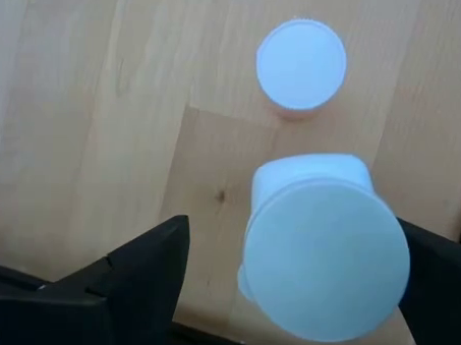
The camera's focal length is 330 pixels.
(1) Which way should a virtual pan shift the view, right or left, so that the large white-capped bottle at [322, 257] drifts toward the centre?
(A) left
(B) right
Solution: (B)
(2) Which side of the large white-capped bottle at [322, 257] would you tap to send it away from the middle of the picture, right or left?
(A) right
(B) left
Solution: (B)
